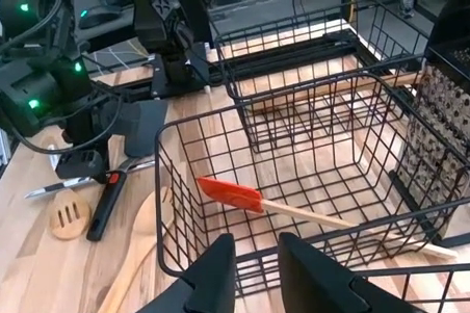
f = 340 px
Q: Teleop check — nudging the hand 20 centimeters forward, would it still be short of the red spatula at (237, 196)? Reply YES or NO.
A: YES
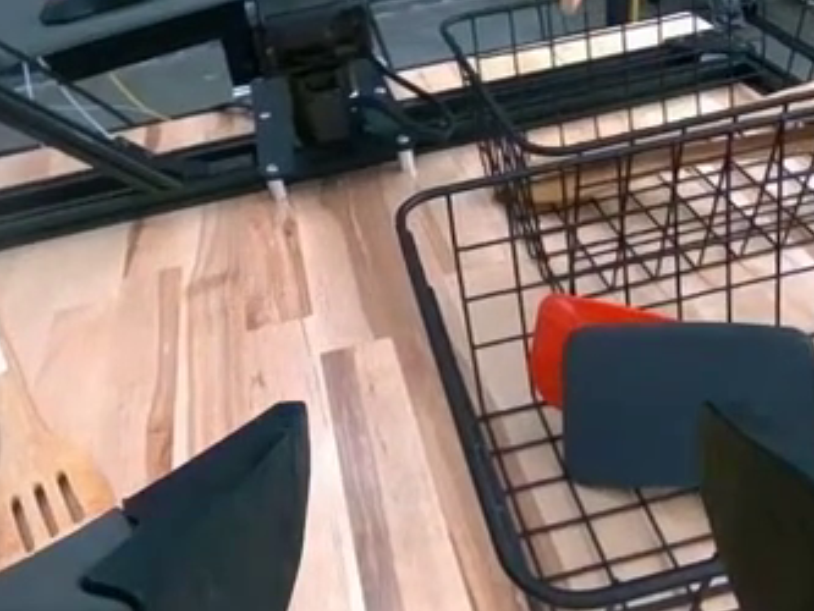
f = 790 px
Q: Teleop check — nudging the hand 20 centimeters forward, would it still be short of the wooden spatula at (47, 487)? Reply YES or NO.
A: YES
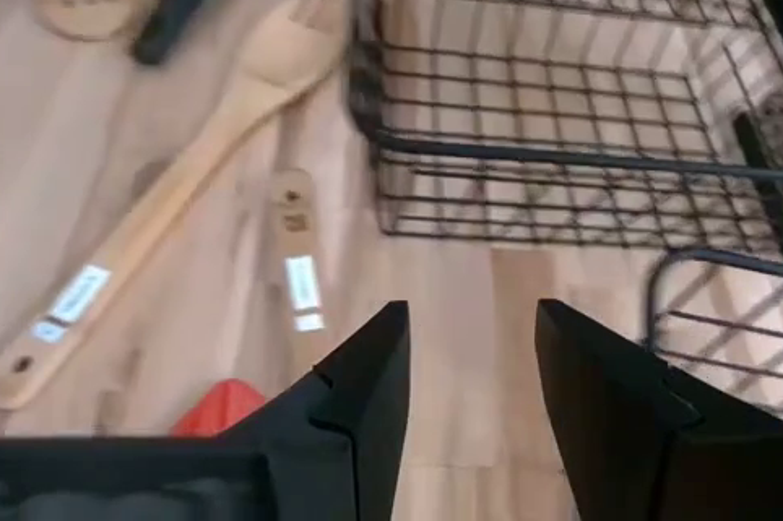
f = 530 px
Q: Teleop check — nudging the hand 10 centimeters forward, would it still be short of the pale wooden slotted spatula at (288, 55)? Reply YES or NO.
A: YES
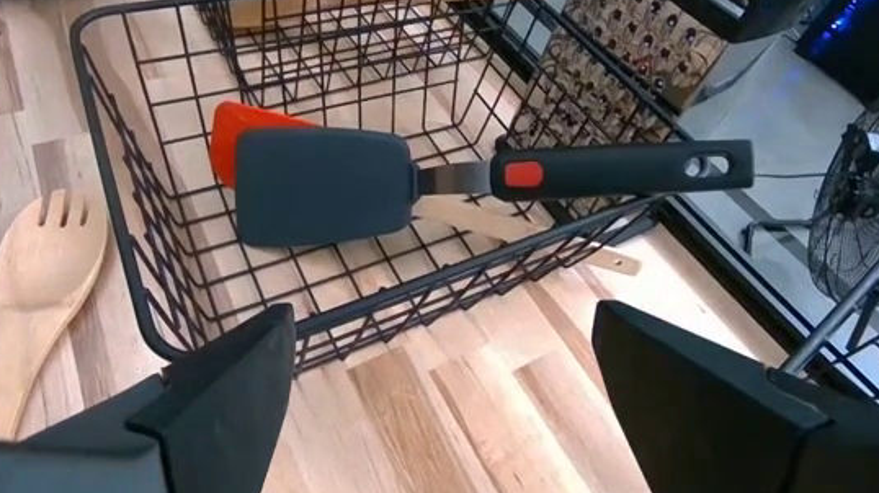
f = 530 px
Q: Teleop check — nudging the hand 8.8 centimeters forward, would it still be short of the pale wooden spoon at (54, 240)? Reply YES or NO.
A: YES
